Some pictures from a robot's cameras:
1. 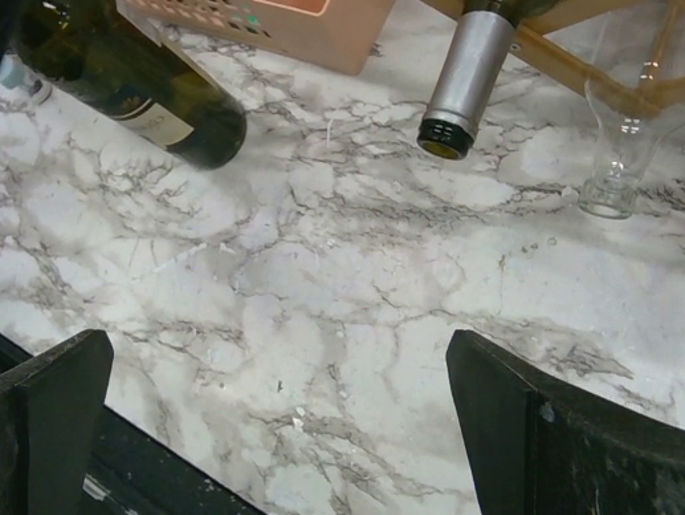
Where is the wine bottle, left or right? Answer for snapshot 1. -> left
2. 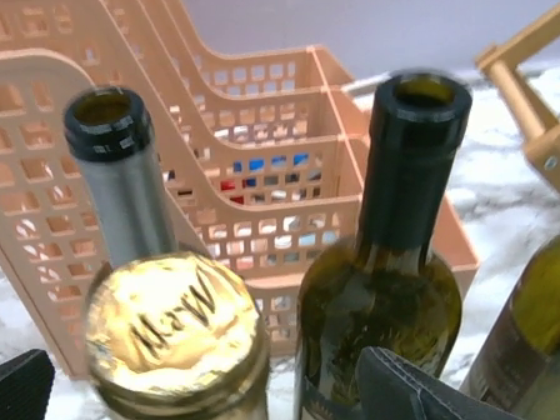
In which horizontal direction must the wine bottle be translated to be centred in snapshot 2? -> left
